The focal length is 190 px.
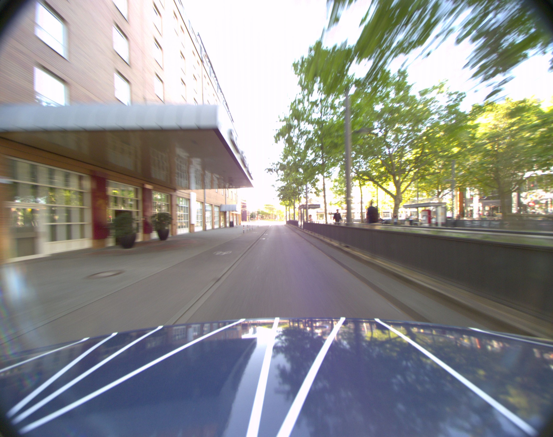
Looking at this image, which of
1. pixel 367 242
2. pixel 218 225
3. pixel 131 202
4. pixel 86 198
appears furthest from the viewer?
pixel 218 225

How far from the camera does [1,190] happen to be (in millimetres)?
6514

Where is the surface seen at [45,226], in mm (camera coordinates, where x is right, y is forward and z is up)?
(-9453, 7898, -229)

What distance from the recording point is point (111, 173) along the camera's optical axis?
1096cm

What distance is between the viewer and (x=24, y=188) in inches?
286

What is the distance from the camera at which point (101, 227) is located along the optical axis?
10164mm

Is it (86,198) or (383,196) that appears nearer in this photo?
(86,198)

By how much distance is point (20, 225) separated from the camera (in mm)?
7477

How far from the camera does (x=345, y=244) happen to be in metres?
7.46

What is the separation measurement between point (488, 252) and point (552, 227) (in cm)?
1769

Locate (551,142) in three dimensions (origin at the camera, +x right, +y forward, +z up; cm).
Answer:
(3240, 2299, 920)

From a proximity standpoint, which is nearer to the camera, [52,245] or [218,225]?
[52,245]

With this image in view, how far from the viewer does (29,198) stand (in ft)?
25.5

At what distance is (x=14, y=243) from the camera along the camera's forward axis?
7286 millimetres

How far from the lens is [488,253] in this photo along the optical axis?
235 cm

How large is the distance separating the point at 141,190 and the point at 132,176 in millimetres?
1833

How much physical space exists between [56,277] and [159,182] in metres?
11.2

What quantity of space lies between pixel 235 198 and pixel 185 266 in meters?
41.8

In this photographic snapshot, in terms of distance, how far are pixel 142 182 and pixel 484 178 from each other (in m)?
43.2

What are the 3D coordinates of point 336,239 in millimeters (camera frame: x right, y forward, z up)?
(2595, 8475, -831)

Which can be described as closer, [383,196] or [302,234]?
[302,234]

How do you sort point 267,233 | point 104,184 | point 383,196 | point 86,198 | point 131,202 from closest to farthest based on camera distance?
point 86,198 → point 104,184 → point 131,202 → point 267,233 → point 383,196

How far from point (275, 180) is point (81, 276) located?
21705mm
